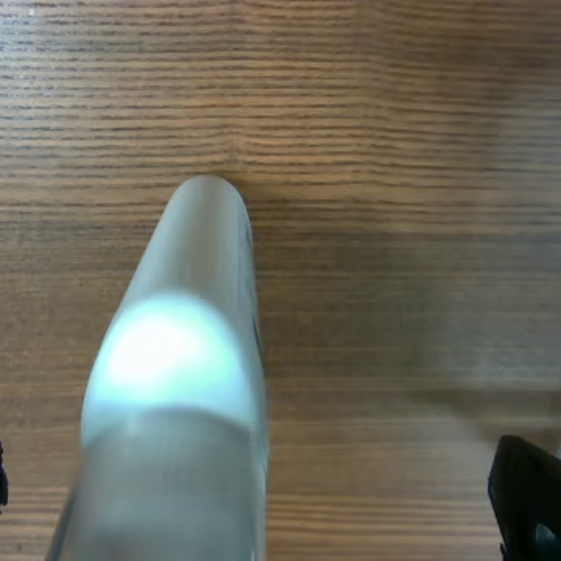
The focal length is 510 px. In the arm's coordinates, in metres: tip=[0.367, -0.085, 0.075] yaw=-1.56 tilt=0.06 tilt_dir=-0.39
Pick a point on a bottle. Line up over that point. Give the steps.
Bottle: at (167, 504)
Spot straight below the gripper: (242, 282)
Offset right in the image ≈ -0.011 m
Offset up in the image ≈ 0.016 m (as if seen from straight overhead; perspective puts the point's pixel below the landing spot)
Image right, in the arm's axes = (cos(yaw), sin(yaw)) = (cos(-1.56), sin(-1.56)) = (0.011, -1.000)
Image up, in the arm's axes = (-sin(yaw), cos(yaw)) = (1.000, 0.011)
Move = offset right · image right + offset up · image up = -0.011 · (0.011, -1.000) + 0.016 · (1.000, 0.011) = (0.016, 0.011) m
Goal = tip + move = (0.367, -0.085) + (0.016, 0.011) = (0.383, -0.074) m
Distance to move = √(0.016² + 0.011²) = 0.019 m
Lined up already (within 0.02 m)? 0.019 < 0.02, so yes
